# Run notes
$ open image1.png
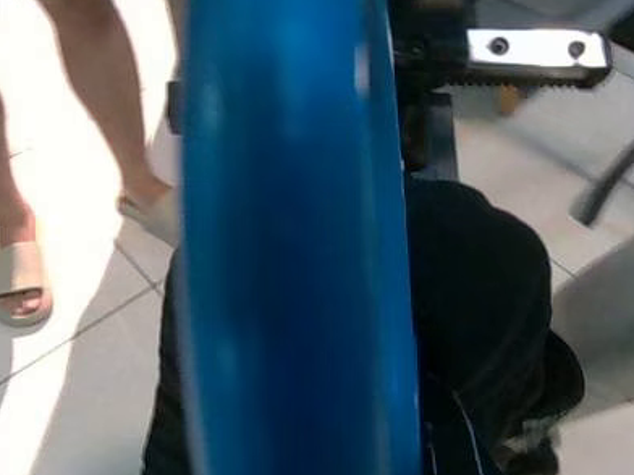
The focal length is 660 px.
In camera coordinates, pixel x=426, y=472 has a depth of 74 millimetres.
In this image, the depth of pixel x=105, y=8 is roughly 896 millimetres.
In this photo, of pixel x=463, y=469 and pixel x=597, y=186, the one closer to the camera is pixel x=463, y=469.
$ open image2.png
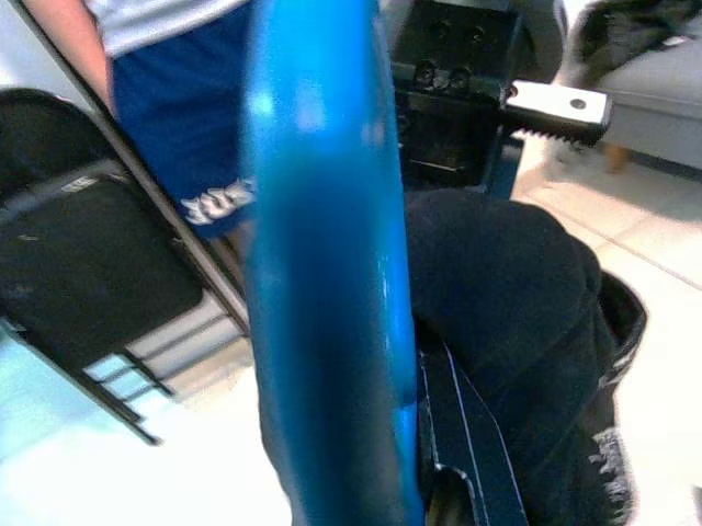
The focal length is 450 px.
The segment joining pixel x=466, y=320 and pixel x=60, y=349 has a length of 1029 millimetres.
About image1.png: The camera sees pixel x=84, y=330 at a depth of 1033 millimetres.
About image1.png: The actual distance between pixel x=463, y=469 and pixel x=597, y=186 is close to 1243 millimetres.
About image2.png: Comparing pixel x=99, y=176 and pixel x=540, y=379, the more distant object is pixel x=99, y=176.
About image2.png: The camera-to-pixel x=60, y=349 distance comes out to 903 millimetres.
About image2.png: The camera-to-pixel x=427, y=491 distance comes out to 67 millimetres.
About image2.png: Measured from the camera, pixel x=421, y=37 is 129 millimetres away.
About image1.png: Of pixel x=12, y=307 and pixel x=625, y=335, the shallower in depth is pixel x=625, y=335.
